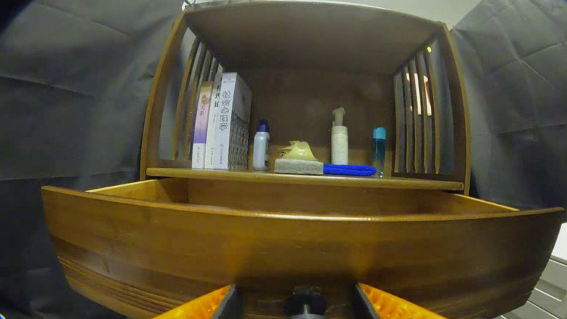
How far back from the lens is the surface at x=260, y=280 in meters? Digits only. 0.134
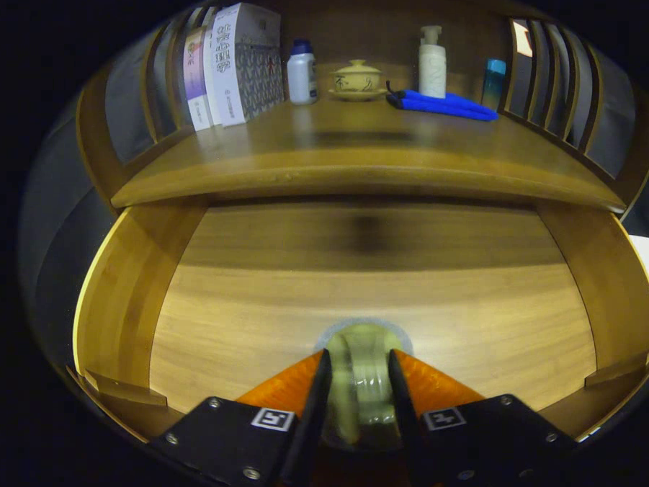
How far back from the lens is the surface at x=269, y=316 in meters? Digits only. 0.190
